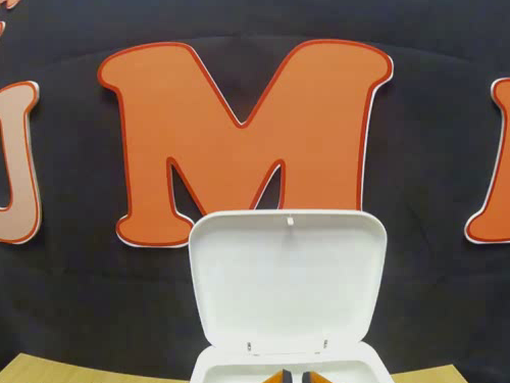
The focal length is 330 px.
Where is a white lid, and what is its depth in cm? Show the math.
Position in the image: (287, 264)
Edge pixels: (193, 281), (379, 281)
Apparent size = 379 - 193 = 186 px
True size ≈ 20.5 cm
Distance = focal length × true size / apparent size = 330 × 20.5 / 186 = 36.4 cm
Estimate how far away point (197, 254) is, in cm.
32.7
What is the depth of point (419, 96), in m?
0.365
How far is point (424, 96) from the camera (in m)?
0.365
